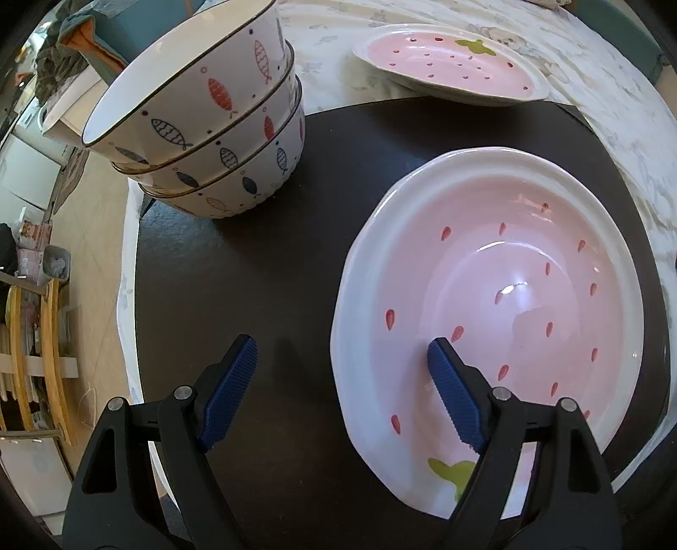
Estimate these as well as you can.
depth of the pink plate at column 487, row 322	0.12 meters
direct distance point column 513, row 200–point column 459, row 366	0.10 meters
